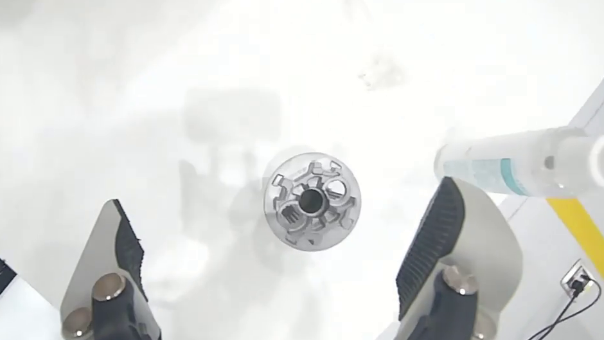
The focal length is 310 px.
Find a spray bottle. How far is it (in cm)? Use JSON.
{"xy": [540, 166], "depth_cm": 16.2}
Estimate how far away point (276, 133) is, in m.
0.235
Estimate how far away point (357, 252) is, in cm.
24.7
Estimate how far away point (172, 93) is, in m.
0.224
